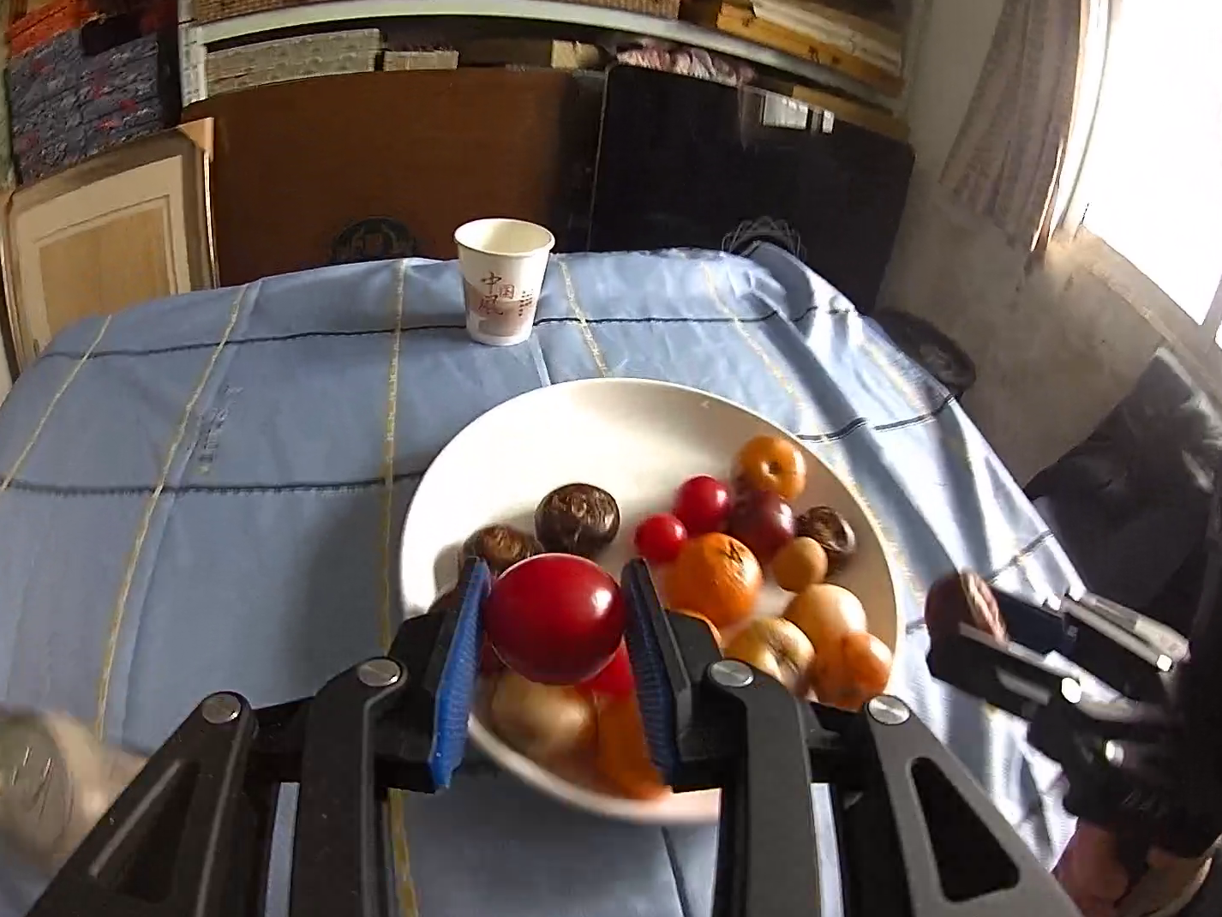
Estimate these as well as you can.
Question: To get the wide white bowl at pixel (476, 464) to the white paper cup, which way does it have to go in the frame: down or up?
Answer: up

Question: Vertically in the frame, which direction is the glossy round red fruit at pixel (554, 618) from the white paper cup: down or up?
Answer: down

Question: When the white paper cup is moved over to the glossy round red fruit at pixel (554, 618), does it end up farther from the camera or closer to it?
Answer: closer

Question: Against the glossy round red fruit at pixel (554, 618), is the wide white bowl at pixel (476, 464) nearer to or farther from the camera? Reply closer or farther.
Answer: farther

